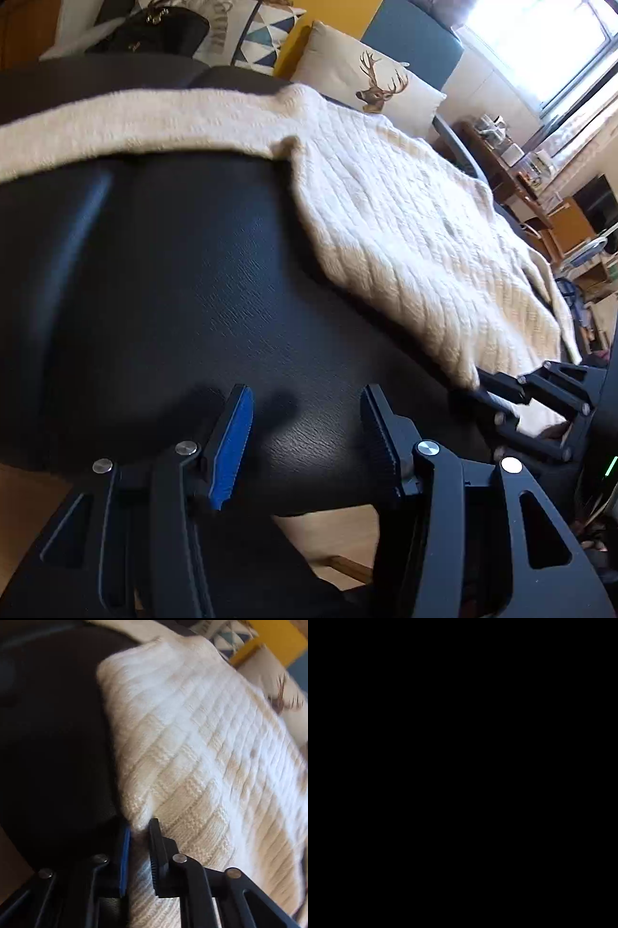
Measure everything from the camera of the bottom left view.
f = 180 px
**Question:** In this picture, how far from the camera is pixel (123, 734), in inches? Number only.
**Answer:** 4.9

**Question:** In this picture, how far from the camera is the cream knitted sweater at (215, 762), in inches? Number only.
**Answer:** 6.4

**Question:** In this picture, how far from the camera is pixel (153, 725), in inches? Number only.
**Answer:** 5.3

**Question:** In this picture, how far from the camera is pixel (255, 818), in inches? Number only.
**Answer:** 7.2

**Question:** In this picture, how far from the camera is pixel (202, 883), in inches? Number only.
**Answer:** 2.3

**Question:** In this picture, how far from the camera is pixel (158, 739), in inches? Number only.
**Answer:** 5.2

